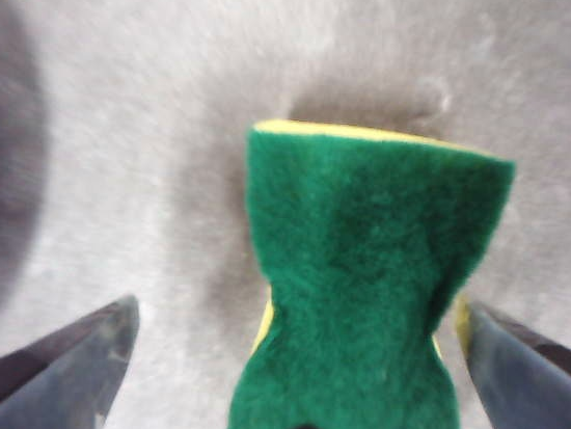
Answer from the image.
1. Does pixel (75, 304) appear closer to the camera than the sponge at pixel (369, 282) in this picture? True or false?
false
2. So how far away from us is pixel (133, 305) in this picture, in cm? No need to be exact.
13 centimeters
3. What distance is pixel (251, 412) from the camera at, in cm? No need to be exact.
13 centimeters
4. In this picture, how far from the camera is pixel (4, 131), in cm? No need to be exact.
16 centimeters
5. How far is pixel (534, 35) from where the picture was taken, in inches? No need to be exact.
6 inches
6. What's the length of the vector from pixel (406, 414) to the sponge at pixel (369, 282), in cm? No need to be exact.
4 centimeters
